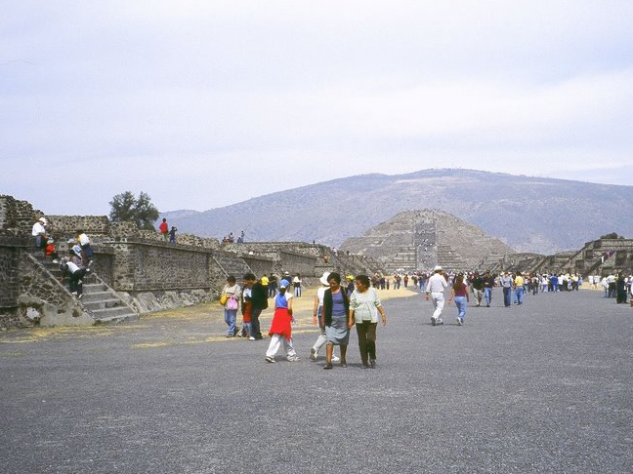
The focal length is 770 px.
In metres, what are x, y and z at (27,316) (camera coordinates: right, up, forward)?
(-7.55, -2.09, 20.89)

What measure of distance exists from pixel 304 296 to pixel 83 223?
800 inches

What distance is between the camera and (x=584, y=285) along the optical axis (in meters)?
74.7

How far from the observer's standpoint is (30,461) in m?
6.24

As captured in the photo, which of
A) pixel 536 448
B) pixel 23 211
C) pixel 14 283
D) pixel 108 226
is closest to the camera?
pixel 536 448

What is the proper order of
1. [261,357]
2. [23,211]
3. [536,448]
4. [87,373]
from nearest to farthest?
[536,448] < [87,373] < [261,357] < [23,211]

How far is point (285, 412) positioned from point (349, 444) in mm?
1684

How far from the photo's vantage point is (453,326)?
70.9 ft

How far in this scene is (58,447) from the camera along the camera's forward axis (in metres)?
6.71

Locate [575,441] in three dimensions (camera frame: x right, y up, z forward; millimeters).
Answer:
(2243, -1772, 6538)

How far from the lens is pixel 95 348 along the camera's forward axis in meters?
15.5

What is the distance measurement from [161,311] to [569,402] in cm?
2282

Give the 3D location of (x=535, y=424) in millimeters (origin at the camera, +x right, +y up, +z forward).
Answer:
(2095, -1798, 7246)

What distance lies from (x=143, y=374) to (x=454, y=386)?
4.59 metres

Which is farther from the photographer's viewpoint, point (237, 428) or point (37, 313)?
point (37, 313)

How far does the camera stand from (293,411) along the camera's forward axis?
27.0 ft

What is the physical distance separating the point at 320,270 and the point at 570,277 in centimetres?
2133

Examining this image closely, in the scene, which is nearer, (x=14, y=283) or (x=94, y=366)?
(x=94, y=366)

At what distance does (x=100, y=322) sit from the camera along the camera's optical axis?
21.6 meters

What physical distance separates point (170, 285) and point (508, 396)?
24683 mm

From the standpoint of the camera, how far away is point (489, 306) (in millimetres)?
34349

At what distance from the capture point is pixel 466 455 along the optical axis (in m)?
6.10

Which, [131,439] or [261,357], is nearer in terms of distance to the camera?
[131,439]
